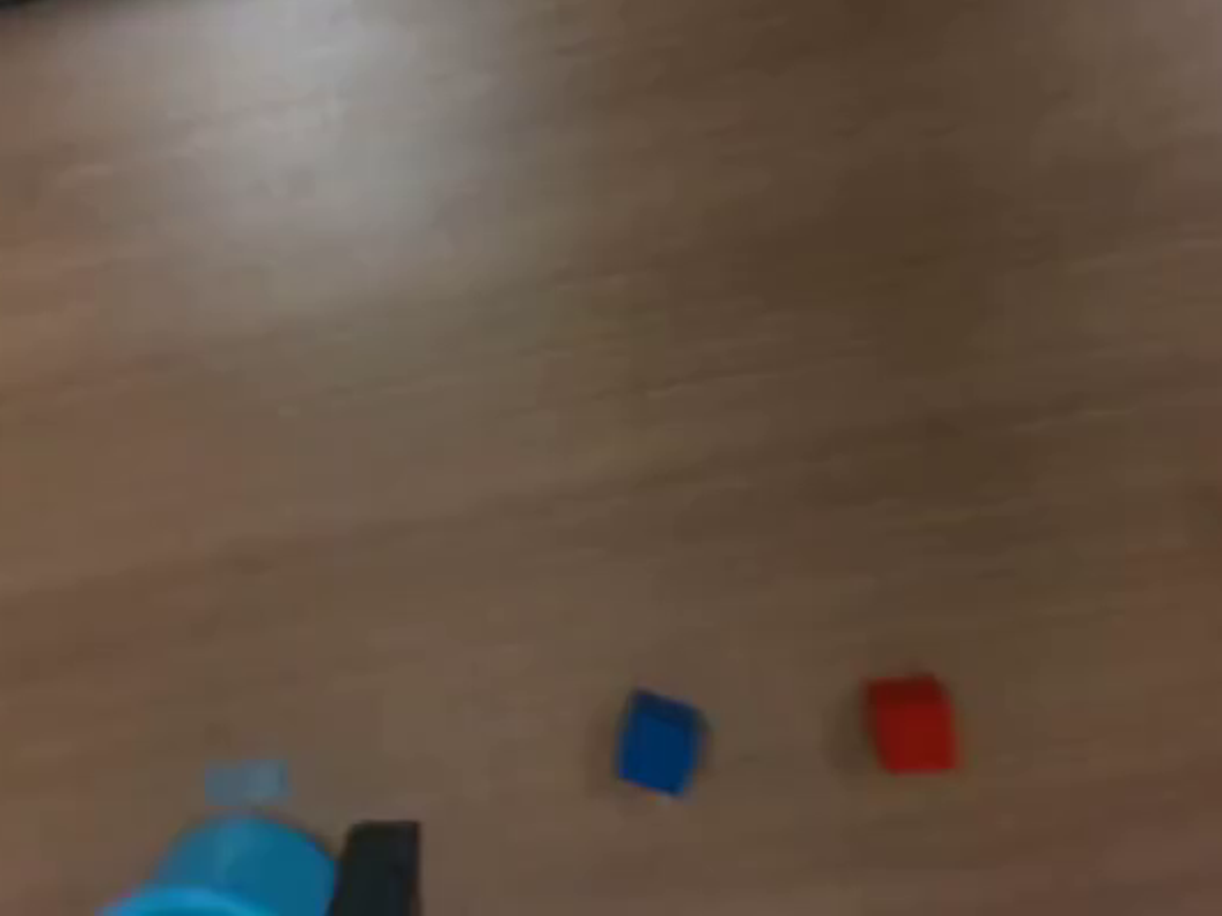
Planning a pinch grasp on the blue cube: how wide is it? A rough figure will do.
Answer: approximately 3 cm
